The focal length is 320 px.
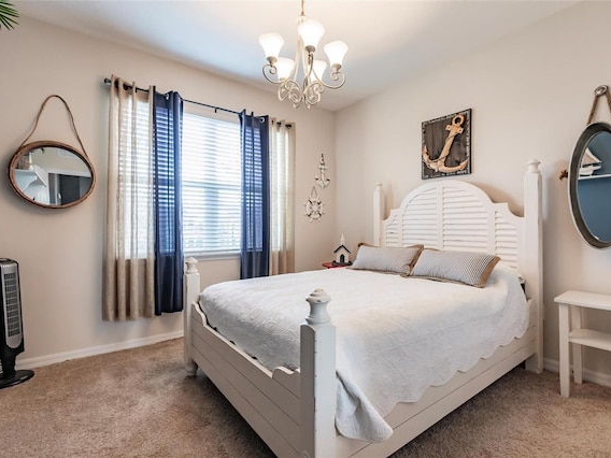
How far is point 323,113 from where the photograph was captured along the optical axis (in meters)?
4.26

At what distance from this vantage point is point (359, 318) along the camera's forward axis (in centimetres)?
146

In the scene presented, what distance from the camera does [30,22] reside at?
8.34 ft

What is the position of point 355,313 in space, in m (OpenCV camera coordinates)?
(0.24, 0.40, 1.53)

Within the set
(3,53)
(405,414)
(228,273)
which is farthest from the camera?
(228,273)

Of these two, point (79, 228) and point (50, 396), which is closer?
point (50, 396)

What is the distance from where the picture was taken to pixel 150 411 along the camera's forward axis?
1901 millimetres

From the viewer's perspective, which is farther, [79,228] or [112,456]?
[79,228]

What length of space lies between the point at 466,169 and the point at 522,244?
84 cm

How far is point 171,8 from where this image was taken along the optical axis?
235cm

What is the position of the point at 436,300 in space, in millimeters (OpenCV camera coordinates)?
(735, 401, 1793)

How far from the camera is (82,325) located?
2.75 metres

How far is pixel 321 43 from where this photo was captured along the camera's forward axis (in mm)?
2782

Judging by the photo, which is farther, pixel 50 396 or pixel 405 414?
pixel 50 396

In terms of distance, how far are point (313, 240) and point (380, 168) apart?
1.21 meters

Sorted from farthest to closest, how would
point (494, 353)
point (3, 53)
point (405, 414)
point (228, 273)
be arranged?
point (228, 273), point (3, 53), point (494, 353), point (405, 414)

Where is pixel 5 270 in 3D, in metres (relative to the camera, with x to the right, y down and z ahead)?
(-2.01, 0.28, 2.23)

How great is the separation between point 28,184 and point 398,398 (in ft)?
9.63

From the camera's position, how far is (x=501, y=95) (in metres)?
2.69

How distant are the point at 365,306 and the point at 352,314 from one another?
16 centimetres

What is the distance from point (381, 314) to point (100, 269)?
2.49 m

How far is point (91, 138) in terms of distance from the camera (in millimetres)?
2778

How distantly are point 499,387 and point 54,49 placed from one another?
4.15 m
